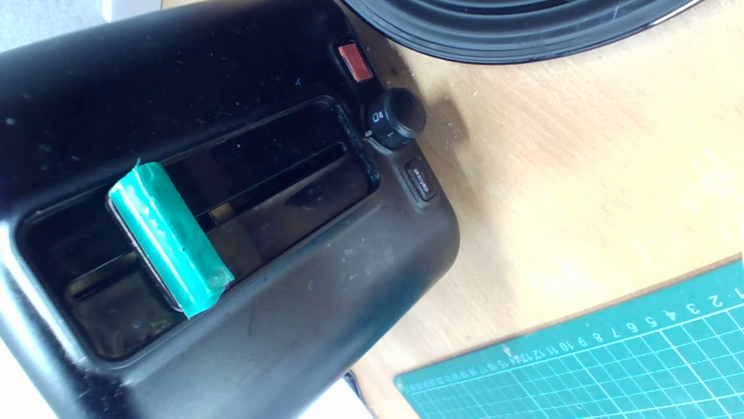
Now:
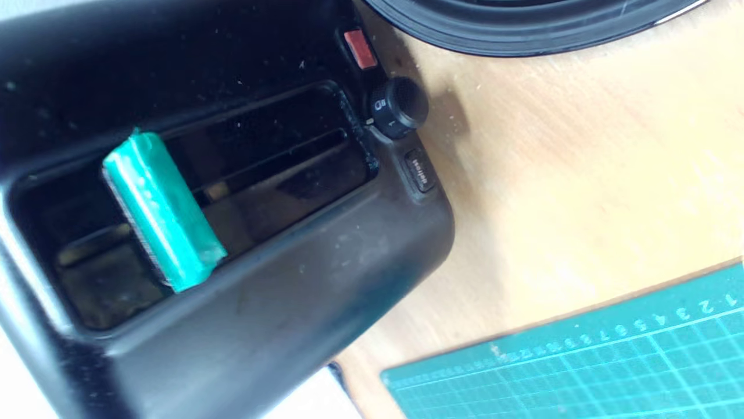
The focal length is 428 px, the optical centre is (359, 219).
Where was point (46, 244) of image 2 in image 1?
[56, 278]
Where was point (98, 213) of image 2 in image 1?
[105, 244]
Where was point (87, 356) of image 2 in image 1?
[105, 386]
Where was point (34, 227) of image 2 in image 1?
[45, 263]
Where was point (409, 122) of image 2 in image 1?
[407, 132]
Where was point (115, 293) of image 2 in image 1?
[128, 322]
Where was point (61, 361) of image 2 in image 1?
[80, 393]
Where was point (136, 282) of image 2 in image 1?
[148, 309]
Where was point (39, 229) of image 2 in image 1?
[51, 264]
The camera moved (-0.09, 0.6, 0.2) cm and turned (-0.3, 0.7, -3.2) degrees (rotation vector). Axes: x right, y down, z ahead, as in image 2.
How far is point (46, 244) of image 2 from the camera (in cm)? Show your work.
In image 1: (56, 278)
Lens distortion: small
Without the rotation = (56, 278) rotated by (0.3, -0.7, 3.2) degrees = (45, 259)
Parallax in y = 259 - 244 = 15 px
Pixels from centre = 259 - 219 = 40 px
Depth = (focal length · move down - pixels from centre · move ahead) / parallax = (428 · 0.6 - 40 · 0.2) / 15 = (256.8 - 8) / 15 = 248.8 / 15 = 16.6 cm
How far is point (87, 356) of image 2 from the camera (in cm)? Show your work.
In image 1: (105, 386)
Lens distortion: small
Without the rotation = (105, 386) rotated by (0.3, -0.7, 3.2) degrees = (89, 370)
Parallax in y = 370 - 356 = 14 px
Pixels from centre = 370 - 219 = 151 px
Depth = (focal length · move down - pixels from centre · move ahead) / parallax = (428 · 0.6 - 151 · 0.2) / 14 = (256.8 - 30.2) / 14 = 226.6 / 14 = 16.2 cm
